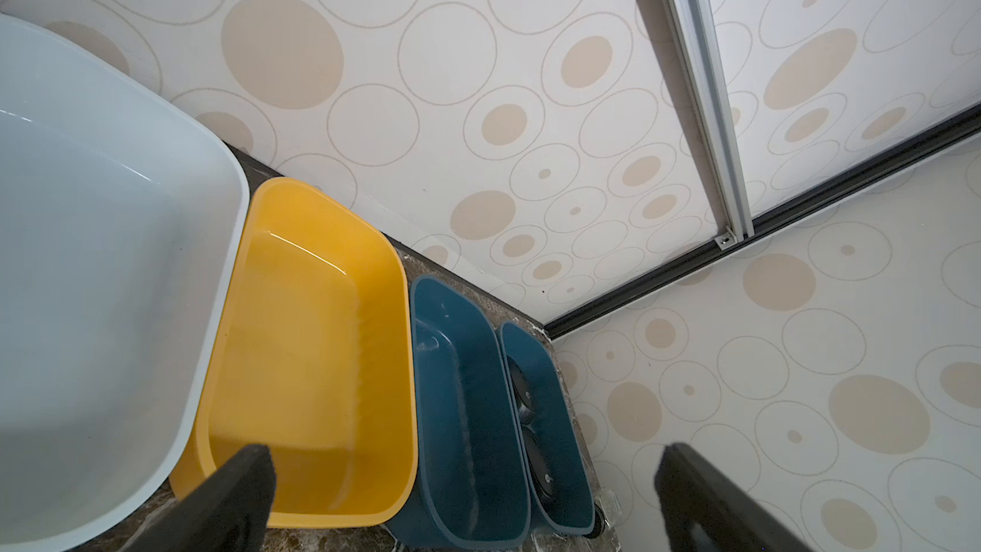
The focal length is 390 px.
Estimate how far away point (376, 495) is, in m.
0.28
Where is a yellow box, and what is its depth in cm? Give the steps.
Position in the image: (310, 367)
Opposite edges: (277, 527), (367, 224)
Size in the image = √((367 − 277)² + (527 − 224)²) = 316 px
Physical size ≈ 24.8 cm
Depth = focal length × physical size ÷ size in the image = 390 × 24.8 ÷ 316 = 30.6 cm
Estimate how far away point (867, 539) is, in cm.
55.2
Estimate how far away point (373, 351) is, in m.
0.37
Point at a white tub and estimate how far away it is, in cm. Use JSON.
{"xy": [79, 195], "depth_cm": 25.7}
